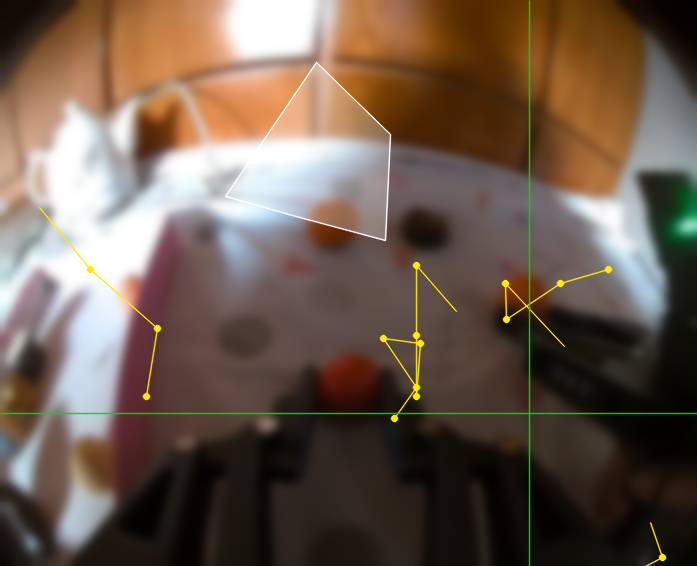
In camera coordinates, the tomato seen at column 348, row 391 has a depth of 10.1 cm.
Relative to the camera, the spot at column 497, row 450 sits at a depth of 6.3 cm.
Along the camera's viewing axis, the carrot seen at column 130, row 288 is 12.7 cm out.
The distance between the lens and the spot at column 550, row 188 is 38.0 cm.
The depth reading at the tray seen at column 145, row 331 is 11.5 cm.
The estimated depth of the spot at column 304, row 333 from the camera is 14.3 cm.
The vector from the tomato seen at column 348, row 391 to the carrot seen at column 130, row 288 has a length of 14.5 cm.
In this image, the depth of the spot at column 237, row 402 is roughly 11.1 cm.
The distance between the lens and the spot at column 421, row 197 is 25.5 cm.
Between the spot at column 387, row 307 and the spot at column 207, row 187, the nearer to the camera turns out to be the spot at column 387, row 307.
